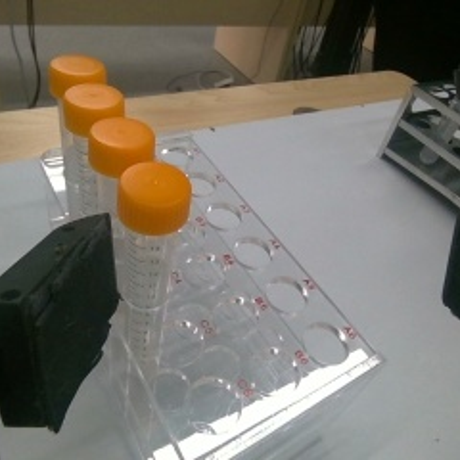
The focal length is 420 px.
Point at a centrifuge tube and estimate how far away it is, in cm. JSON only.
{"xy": [154, 202], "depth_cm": 11.1}
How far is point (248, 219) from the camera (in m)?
0.191
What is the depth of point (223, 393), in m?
0.131
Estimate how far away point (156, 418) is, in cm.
12.5
